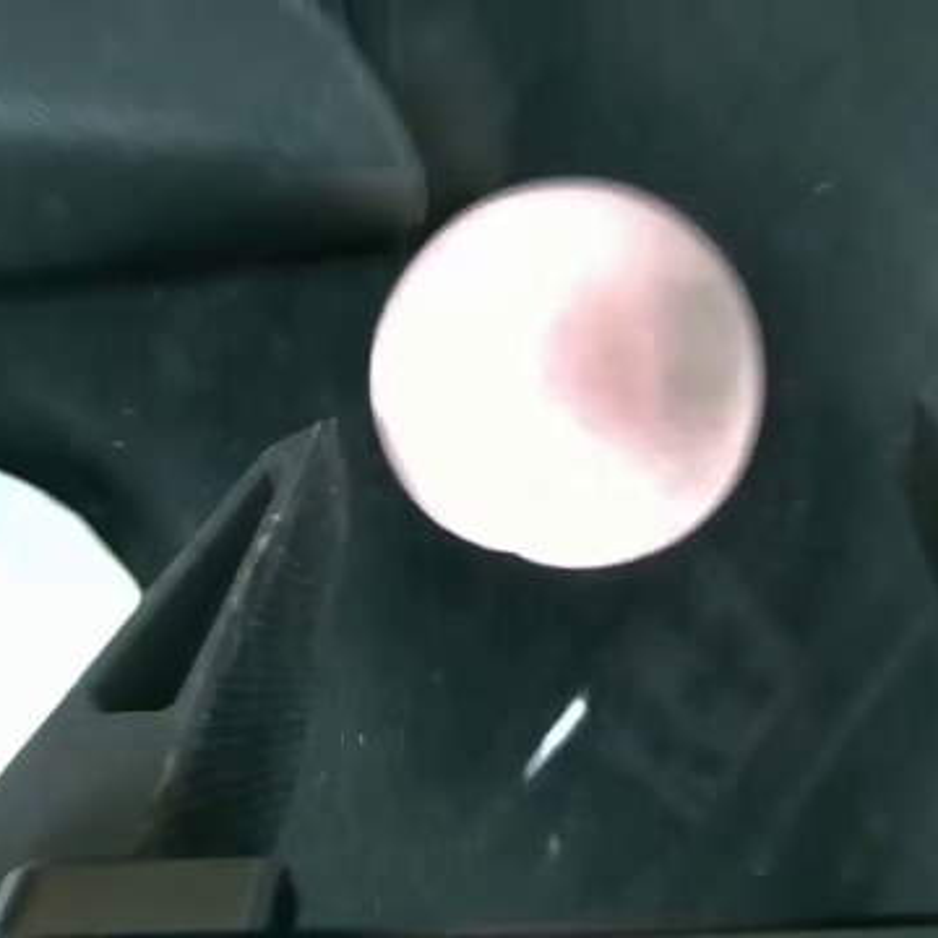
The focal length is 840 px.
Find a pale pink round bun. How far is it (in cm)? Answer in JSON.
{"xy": [566, 340], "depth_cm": 12.8}
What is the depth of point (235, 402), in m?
0.149
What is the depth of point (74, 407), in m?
0.139
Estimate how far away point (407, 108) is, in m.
0.157
